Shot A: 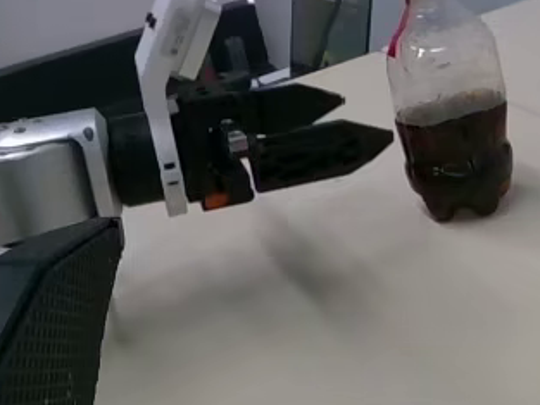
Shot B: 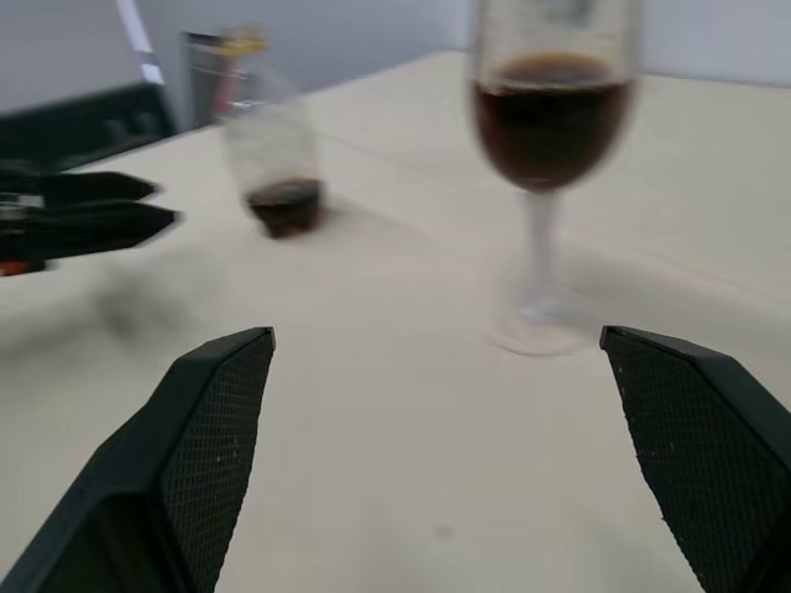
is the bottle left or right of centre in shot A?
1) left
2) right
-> 2) right
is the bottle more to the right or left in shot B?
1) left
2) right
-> 1) left
